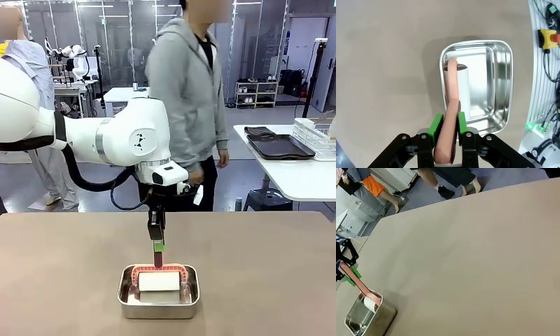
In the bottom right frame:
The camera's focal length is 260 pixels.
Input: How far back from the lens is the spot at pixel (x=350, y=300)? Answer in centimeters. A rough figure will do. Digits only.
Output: 94
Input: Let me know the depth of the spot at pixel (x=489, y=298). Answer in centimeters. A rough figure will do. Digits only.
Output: 45
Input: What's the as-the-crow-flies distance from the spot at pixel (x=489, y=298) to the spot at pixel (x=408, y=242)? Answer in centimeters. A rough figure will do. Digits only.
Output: 46
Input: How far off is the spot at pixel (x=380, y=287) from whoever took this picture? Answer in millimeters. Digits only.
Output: 811
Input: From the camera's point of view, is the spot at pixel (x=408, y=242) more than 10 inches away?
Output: Yes
